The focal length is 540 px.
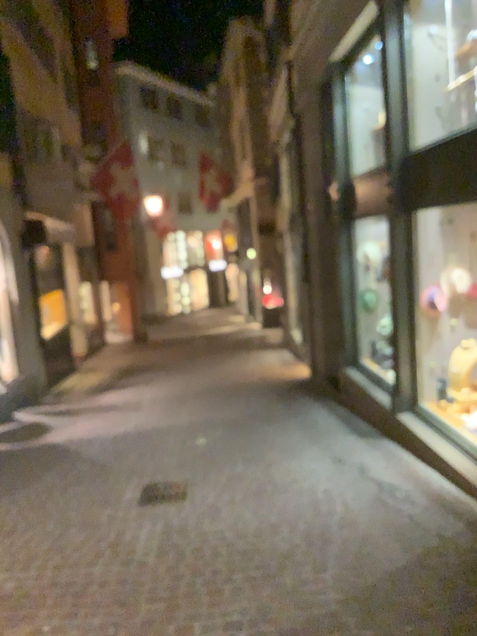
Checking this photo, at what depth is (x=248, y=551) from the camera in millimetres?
3178

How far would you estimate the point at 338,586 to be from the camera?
275cm

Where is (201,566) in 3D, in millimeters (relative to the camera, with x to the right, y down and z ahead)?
(-204, 1439, 3070)

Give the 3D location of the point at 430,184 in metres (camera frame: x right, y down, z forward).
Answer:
(1.48, -0.98, 4.18)

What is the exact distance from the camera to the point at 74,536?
3590 mm

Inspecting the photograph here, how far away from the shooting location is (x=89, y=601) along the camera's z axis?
2.84 meters

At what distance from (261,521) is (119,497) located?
1.26 m

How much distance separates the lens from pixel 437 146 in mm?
4062

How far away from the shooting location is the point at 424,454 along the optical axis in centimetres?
445

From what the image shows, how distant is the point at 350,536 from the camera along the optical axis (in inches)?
127

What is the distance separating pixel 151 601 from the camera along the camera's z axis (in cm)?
279

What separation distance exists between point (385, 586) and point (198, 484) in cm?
194

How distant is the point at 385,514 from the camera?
3482 mm

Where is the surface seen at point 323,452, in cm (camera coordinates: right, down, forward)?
(76, 126, 486)
